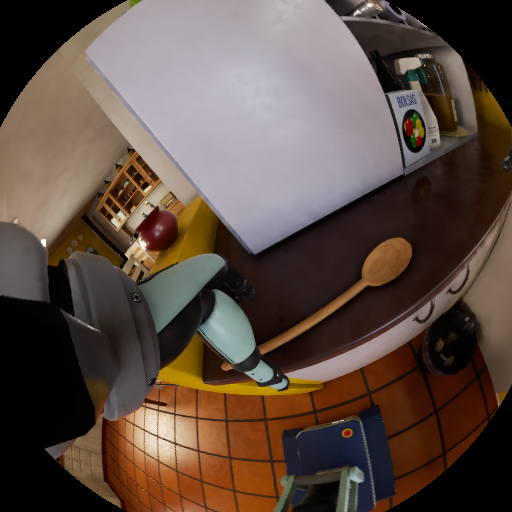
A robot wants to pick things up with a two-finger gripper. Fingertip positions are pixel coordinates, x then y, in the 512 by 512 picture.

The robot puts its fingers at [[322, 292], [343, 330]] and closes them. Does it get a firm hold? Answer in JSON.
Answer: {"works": true}

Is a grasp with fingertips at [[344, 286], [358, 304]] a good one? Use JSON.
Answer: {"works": true}

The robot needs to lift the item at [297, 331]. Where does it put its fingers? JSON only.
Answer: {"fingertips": [[337, 291], [351, 311]]}

